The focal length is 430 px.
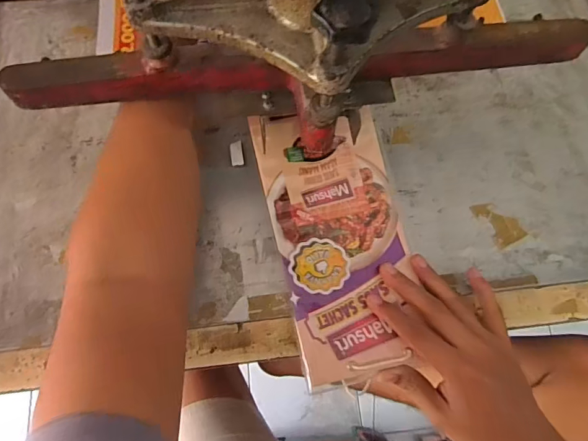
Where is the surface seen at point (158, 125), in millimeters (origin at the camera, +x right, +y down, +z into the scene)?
(-115, -80, 356)

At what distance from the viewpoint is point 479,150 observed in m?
0.463

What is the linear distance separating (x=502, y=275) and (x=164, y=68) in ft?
1.175

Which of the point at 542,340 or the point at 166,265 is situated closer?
the point at 166,265

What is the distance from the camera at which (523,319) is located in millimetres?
410

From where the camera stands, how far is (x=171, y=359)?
29.9 centimetres

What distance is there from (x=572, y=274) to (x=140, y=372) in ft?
1.321

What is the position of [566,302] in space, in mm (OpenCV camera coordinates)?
(260, 79, 418)

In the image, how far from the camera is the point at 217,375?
0.664 metres

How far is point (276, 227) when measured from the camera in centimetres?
41.5

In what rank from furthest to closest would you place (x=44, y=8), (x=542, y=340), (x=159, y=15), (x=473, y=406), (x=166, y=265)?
(x=542, y=340) > (x=44, y=8) > (x=473, y=406) > (x=166, y=265) > (x=159, y=15)

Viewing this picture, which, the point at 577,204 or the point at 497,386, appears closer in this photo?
the point at 497,386

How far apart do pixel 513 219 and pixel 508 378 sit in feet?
0.515

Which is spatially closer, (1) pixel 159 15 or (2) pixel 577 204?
(1) pixel 159 15

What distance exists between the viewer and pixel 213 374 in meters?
0.657

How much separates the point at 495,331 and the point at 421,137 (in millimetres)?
208

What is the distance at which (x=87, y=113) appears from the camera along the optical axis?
45.6 centimetres

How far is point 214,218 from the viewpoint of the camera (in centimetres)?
42.0

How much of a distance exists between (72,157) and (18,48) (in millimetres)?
157

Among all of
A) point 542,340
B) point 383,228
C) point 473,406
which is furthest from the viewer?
point 542,340

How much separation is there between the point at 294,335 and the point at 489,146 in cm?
29.0

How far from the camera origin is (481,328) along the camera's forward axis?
37.5 cm

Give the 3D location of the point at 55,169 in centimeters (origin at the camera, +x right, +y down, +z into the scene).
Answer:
(-24.4, -5.2, 42.9)
